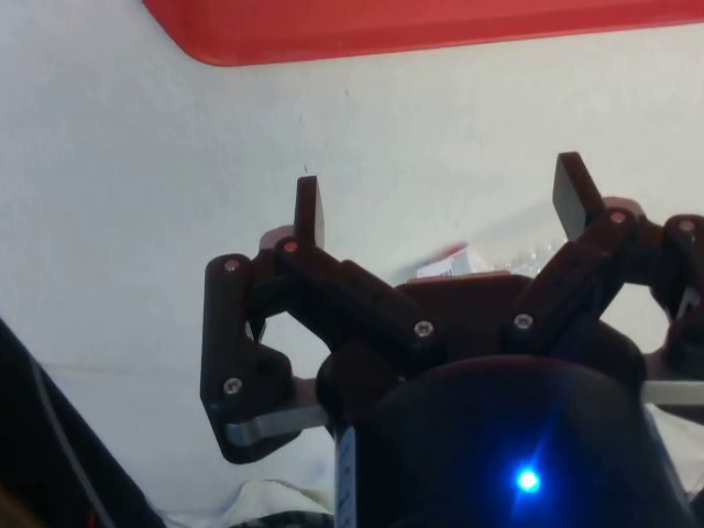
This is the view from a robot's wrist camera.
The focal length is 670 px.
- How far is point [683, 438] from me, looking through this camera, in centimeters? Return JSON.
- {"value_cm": 85.0}
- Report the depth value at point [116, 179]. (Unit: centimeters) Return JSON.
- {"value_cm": 47.5}
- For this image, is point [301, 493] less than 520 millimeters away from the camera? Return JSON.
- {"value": false}
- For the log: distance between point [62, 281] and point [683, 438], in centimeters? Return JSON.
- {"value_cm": 74.6}
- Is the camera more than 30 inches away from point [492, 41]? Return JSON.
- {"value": false}
